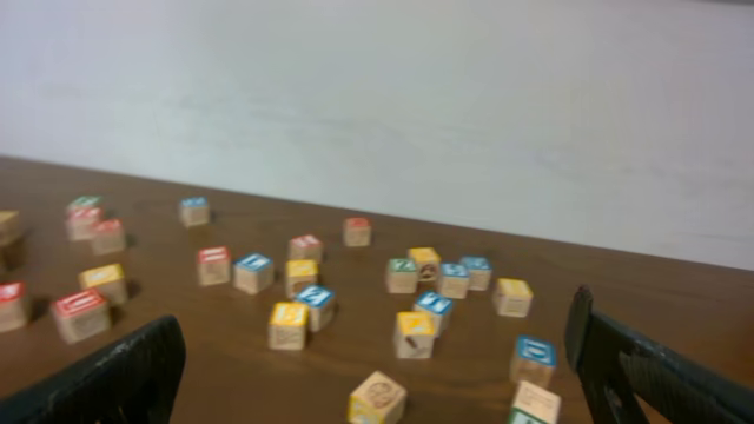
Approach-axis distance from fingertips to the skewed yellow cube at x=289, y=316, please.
203 mm

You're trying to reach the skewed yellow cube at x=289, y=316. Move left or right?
Left

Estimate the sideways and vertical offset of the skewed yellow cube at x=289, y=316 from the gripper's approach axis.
Left 77 mm; down 160 mm

